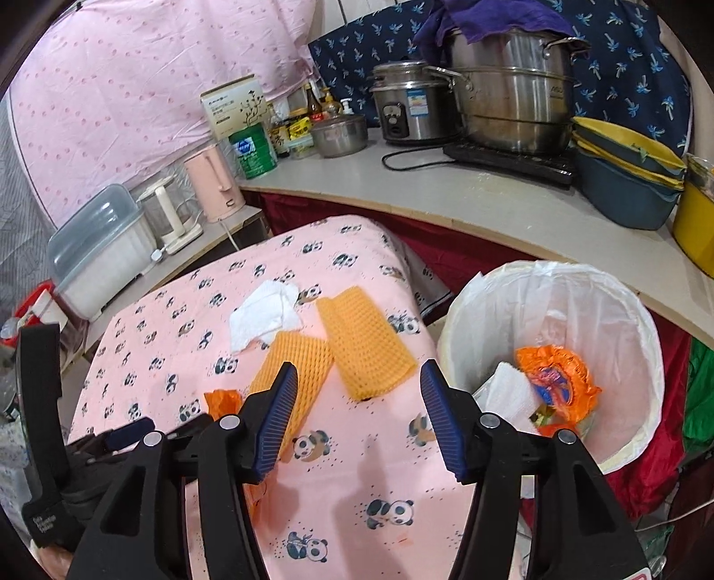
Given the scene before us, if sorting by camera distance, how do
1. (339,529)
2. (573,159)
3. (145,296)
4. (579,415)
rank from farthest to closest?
1. (145,296)
2. (573,159)
3. (579,415)
4. (339,529)

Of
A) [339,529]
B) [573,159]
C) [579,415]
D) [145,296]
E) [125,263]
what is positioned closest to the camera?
[339,529]

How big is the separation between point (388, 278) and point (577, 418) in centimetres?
29.1

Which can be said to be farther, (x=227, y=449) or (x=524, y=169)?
(x=524, y=169)

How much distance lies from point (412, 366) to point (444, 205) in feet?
0.921

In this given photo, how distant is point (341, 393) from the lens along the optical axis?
24.4 cm

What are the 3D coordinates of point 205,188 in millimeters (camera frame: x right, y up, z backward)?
(-480, 351, -722)

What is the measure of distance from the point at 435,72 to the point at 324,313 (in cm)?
52.4

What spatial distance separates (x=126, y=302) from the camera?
586mm

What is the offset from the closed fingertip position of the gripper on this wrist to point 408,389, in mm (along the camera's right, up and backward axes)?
(42, -41, -100)

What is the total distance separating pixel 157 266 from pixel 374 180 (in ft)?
2.266

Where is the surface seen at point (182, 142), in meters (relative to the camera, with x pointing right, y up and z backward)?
(-0.657, 0.585, -0.753)

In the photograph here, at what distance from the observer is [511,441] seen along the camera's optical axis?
63 mm

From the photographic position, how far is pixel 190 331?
1.223ft

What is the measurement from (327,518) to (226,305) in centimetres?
33.6

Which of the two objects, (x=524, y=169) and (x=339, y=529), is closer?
(x=339, y=529)

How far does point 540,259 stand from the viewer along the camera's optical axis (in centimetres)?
30.3

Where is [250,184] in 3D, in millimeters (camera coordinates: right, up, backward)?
(-361, 386, -816)

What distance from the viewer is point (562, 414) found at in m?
0.235

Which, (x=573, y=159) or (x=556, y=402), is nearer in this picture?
(x=556, y=402)

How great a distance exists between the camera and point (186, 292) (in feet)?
1.532

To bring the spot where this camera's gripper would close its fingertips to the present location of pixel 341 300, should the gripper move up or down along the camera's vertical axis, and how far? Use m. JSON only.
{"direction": "up", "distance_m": 0.036}

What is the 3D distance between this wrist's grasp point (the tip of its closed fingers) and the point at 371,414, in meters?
0.111

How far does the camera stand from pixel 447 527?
0.138 m

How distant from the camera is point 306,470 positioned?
19.7cm

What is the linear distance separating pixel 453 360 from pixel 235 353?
0.252 metres

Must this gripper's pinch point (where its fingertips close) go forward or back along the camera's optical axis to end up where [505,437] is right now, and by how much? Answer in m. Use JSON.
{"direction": "back", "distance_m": 0.064}
